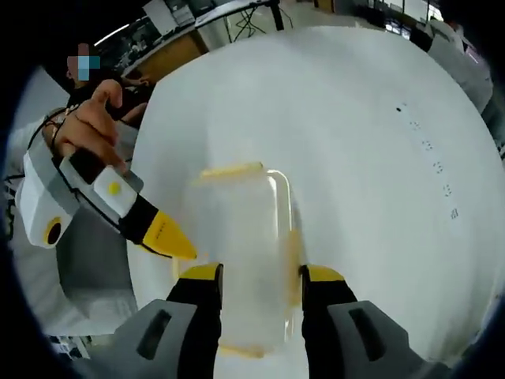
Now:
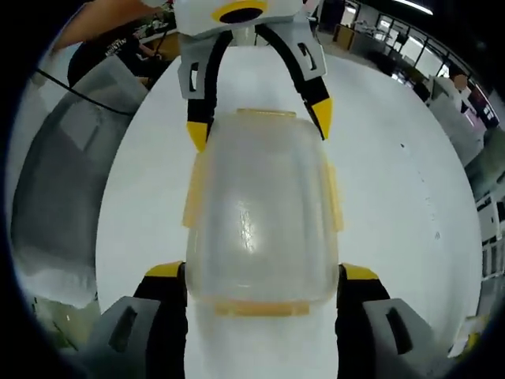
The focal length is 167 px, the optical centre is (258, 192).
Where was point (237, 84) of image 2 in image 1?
[207, 100]
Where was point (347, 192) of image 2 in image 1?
[323, 189]
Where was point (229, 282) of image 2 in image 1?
hidden
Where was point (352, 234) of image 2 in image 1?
[330, 236]
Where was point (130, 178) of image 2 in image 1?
hidden
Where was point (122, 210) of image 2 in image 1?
hidden
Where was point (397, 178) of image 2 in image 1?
[392, 153]
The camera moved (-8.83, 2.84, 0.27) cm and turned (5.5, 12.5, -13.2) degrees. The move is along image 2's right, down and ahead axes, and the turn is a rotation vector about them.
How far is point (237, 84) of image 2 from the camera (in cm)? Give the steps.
Same point in image 1: (207, 100)
Lens distortion: too large to triangulate
Depth ~ 29.8 cm
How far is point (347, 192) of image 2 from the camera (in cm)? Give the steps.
Same point in image 1: (323, 189)
Lens distortion: too large to triangulate
Depth ~ 20.4 cm
